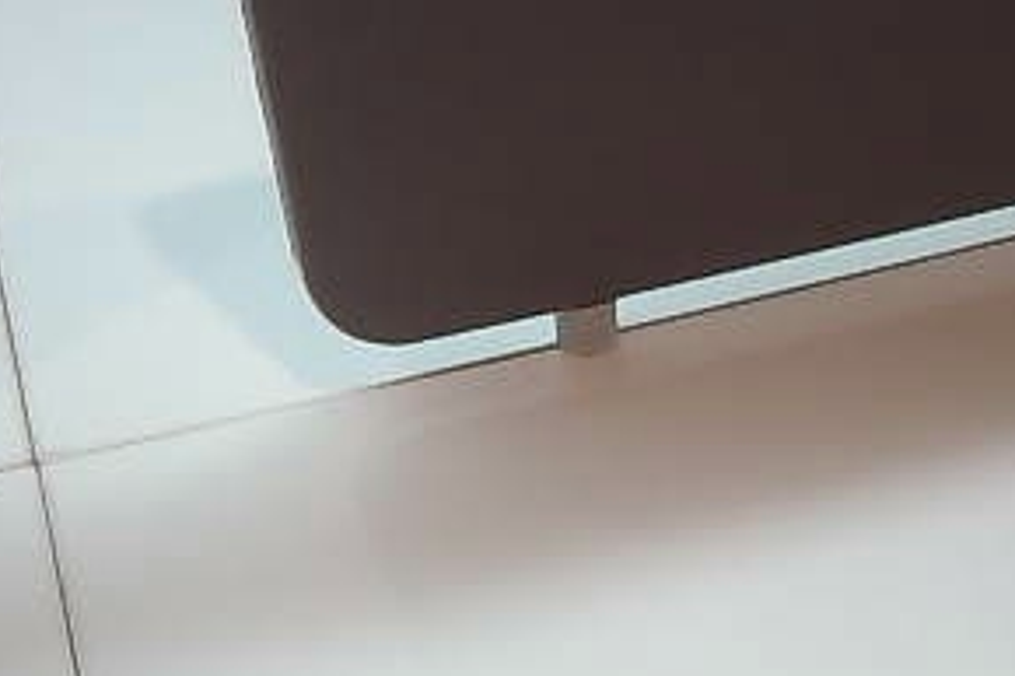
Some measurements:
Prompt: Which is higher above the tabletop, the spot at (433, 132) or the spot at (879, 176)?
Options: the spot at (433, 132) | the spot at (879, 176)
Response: the spot at (433, 132)

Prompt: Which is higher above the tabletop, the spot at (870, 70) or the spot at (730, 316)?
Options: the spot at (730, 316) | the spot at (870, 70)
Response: the spot at (870, 70)

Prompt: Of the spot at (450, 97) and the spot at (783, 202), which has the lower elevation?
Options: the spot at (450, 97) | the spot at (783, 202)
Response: the spot at (783, 202)

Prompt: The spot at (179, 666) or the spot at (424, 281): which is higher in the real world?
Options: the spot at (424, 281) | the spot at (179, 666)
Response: the spot at (424, 281)

